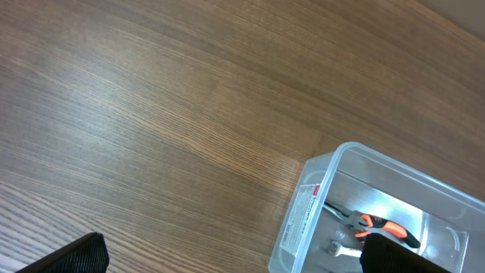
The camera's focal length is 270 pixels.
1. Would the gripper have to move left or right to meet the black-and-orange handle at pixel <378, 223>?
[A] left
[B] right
[B]
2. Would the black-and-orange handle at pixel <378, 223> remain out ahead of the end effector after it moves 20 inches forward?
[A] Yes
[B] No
[B]
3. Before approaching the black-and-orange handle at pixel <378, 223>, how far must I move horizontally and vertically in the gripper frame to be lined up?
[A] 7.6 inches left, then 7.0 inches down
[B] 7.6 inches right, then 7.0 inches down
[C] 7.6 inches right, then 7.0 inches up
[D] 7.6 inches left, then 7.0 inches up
[B]
